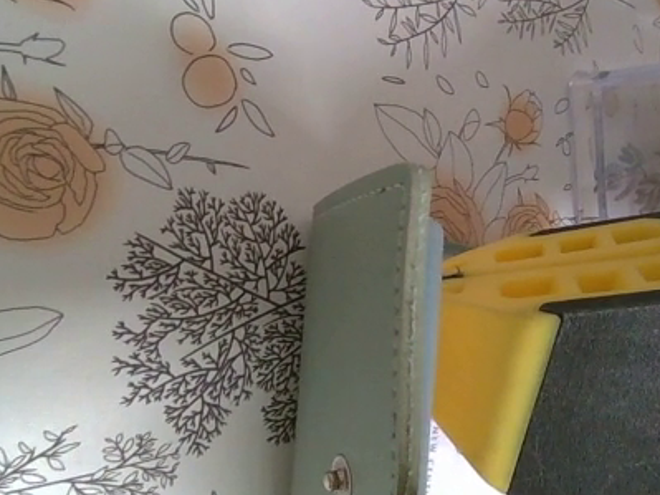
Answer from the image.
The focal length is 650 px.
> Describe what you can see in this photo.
A close-up from a wrist or hand-held camera shows a surface patterned with line-drawn flowers, leaves and branches, some tinted orange. A stitched, grey-green item stands near the middle, with yellow and black gripper parts to its right. A clear plastic object is partly visible near the upper right edge.
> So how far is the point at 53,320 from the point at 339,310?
57 millimeters.
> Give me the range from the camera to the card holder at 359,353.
108 millimeters.
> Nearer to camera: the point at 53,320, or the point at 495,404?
The point at 495,404.
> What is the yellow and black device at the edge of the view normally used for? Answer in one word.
Gripping
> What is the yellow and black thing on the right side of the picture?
Part of the gripper
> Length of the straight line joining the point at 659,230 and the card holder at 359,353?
67 millimeters.
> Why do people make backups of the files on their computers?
Backups let them recover their files if the originals are lost, damaged or deleted.
